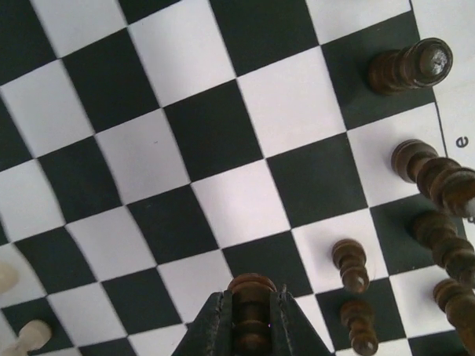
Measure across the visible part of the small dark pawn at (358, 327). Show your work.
Real span: about 2.6 cm
Endpoints: (354, 299), (363, 355)
Span in the image = sqrt((363 - 354)^2 + (355 - 299)^2) = 57 px
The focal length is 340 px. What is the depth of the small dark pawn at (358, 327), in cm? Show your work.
Distance = focal length * real span / span in the image = 340 * 2.6 / 57 = 15.5 cm
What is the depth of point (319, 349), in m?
0.061
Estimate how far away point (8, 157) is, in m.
0.174
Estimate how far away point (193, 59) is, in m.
0.147
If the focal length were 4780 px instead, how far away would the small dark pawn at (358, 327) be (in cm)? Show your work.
Distance = focal length * real span / span in the image = 4780 * 2.6 / 57 = 218.0 cm
